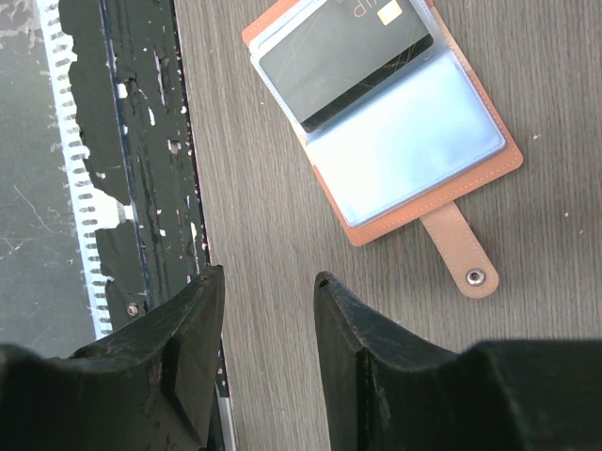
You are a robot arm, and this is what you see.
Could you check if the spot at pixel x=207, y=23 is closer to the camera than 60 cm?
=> yes
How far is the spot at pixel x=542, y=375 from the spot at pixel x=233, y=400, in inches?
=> about 12.4 in
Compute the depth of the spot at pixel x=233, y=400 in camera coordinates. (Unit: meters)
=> about 0.314 m
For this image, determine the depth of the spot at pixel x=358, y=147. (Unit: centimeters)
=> about 24.5 cm
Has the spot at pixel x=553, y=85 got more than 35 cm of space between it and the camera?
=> no
